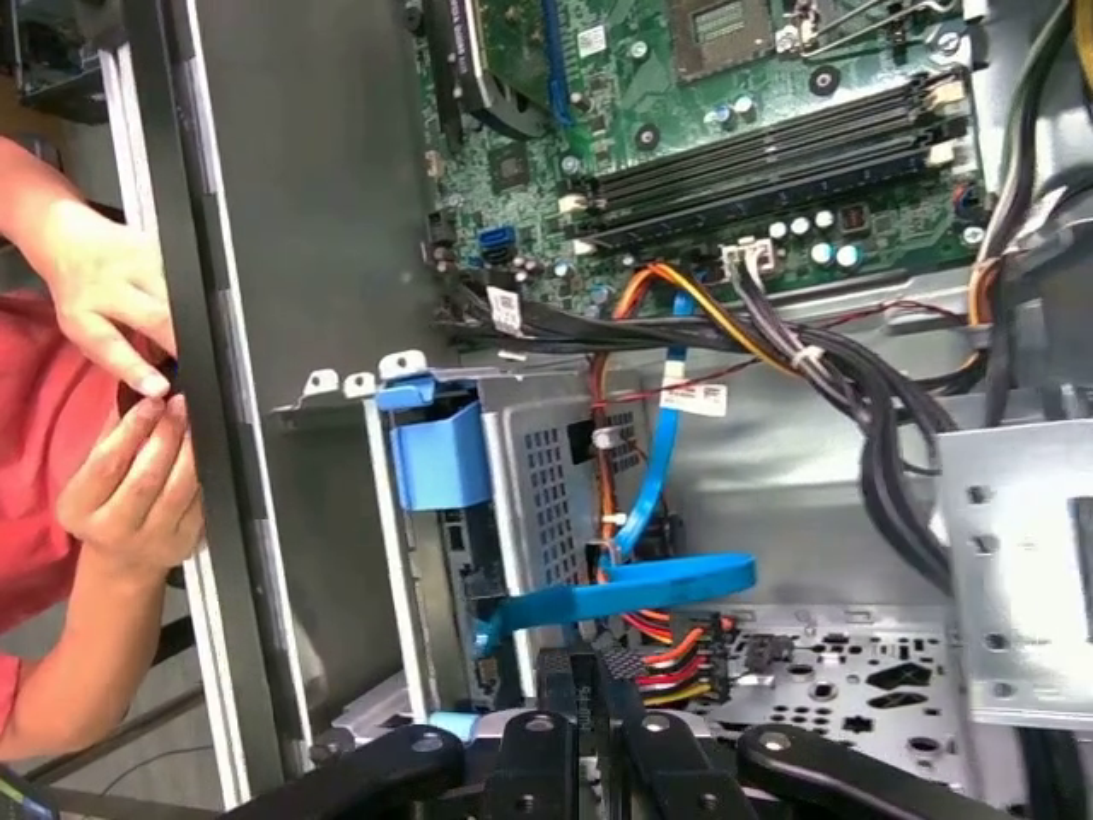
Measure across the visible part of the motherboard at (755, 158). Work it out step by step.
Actual span: about 24.9 cm
Edges: (426, 158), (976, 158)
Span in pixels = 976 - 426 = 550 px
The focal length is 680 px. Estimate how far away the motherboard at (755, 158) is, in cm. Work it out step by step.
Distance from the camera = focal length * actual span / span in pixels = 680 * 24.9 / 550 = 30.8 cm
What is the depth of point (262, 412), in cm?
22.4
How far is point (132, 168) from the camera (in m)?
0.510
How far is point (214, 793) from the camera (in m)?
1.758
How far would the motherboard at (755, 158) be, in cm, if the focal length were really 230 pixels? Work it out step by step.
Distance from the camera = focal length * actual span / span in pixels = 230 * 24.9 / 550 = 10.4 cm
